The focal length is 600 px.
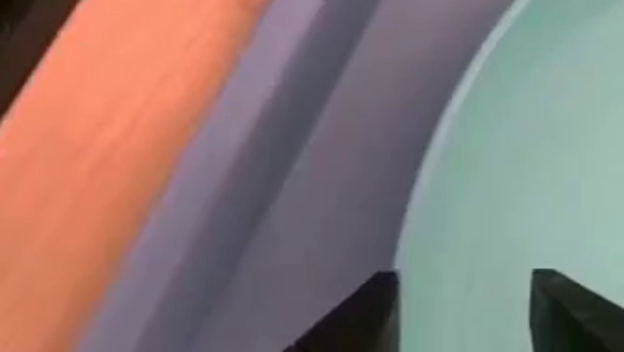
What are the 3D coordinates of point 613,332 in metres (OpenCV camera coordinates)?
(0.039, 0.020, 0.071)

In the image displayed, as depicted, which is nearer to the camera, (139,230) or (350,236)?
(139,230)

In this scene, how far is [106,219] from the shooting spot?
135 millimetres

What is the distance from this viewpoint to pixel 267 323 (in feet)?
0.477

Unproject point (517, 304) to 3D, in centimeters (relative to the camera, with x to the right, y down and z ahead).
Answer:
(5.2, 3.3, 14.3)

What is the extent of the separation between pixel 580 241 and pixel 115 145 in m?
0.117

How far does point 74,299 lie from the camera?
13.1 cm

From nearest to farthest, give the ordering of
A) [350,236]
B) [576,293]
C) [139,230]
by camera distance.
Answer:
[576,293]
[139,230]
[350,236]

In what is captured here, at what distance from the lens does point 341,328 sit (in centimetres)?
7.7

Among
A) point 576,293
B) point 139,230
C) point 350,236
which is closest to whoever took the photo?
point 576,293

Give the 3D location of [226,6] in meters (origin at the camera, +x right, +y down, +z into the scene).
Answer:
(-0.020, -0.040, 0.148)

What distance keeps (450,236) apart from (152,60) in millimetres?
79

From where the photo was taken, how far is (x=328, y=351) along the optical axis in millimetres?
71

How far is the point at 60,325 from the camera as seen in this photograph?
0.130 meters

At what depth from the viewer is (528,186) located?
0.144 metres

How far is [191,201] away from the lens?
0.405ft

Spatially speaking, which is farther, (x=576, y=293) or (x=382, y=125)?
(x=382, y=125)

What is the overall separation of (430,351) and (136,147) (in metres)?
0.080

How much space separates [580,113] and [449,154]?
47 millimetres

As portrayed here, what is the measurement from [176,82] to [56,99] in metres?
0.025

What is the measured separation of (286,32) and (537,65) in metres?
0.063

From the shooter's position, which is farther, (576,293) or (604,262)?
(604,262)

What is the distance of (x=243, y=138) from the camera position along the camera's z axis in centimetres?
12.5
